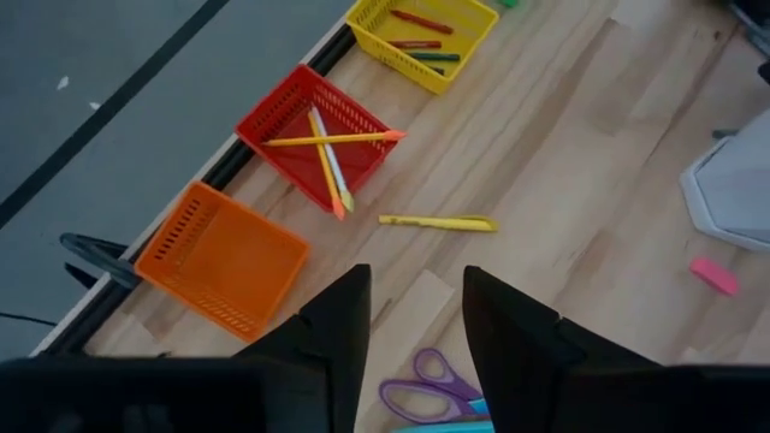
**what's the side-to-side gap from the fingers to the orange bin located at [223, 257]
Report lengths in millimetres. Number only. Use signs: + is left.**
+201

**fingertips to the orange bin located at [223, 257], forward component along the gripper's axis only (millimetres)? Number only.**
309

